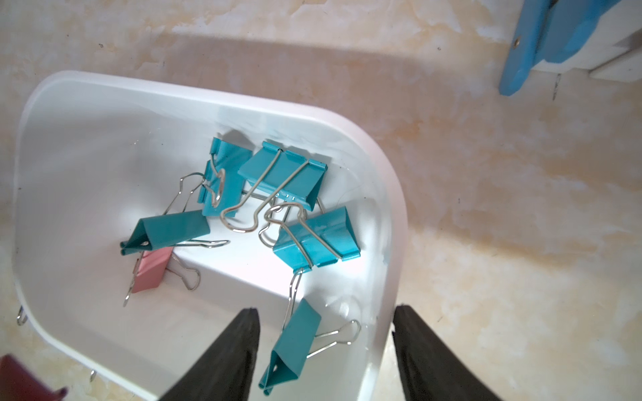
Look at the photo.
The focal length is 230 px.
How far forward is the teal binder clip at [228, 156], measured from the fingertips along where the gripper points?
4.3in
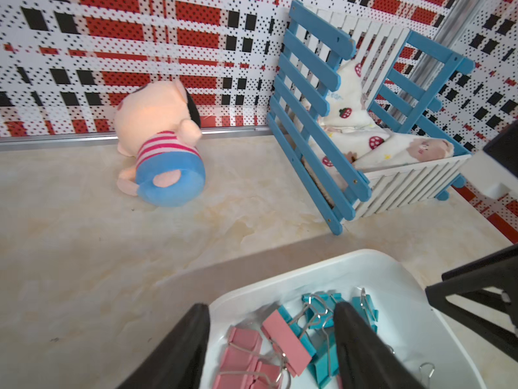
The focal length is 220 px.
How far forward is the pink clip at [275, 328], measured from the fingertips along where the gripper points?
2.8in
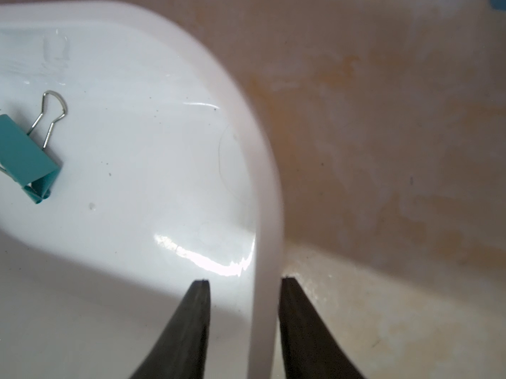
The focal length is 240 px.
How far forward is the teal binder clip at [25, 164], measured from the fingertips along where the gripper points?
2.7in
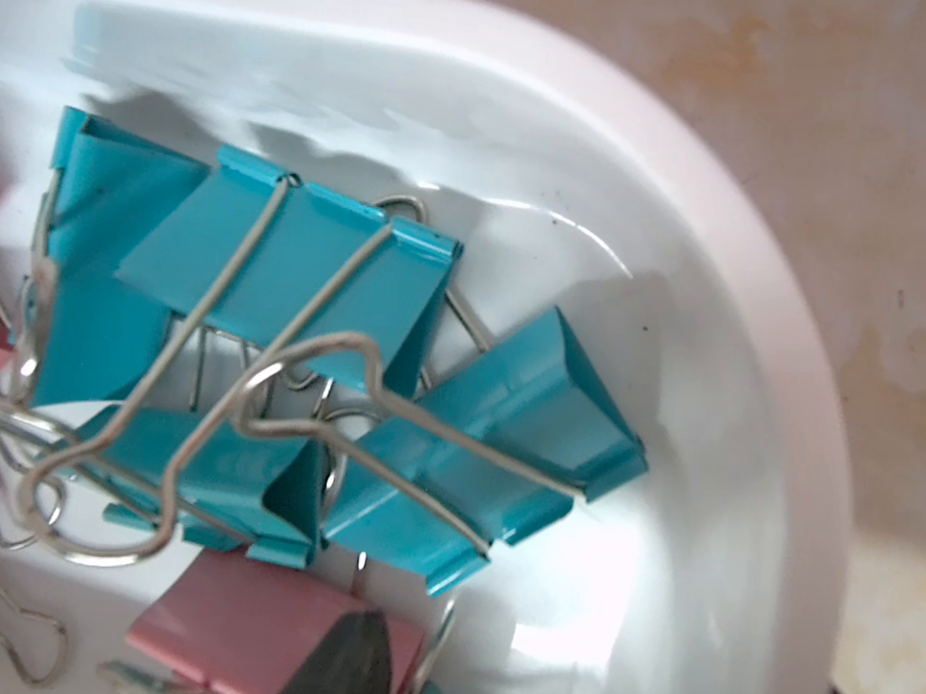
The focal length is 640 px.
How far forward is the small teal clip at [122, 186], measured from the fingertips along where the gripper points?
2.5in
